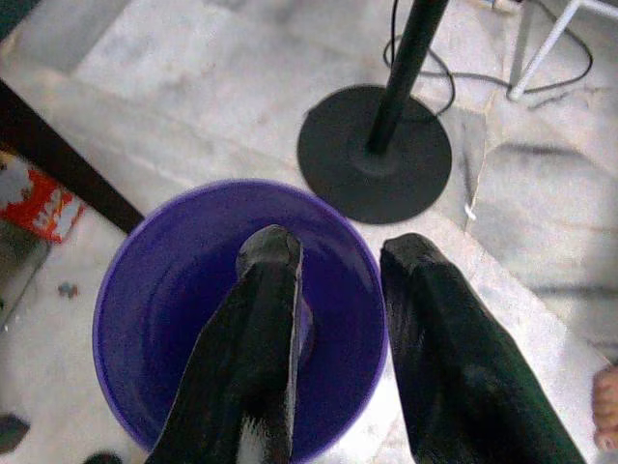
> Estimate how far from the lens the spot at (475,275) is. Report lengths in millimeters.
~697 mm
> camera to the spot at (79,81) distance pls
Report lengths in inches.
~30.8 in
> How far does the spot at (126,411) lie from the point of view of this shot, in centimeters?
~33.1 cm
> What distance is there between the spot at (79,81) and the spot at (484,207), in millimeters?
~822 mm
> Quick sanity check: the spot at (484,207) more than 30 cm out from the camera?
Yes
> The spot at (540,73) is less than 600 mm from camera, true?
No
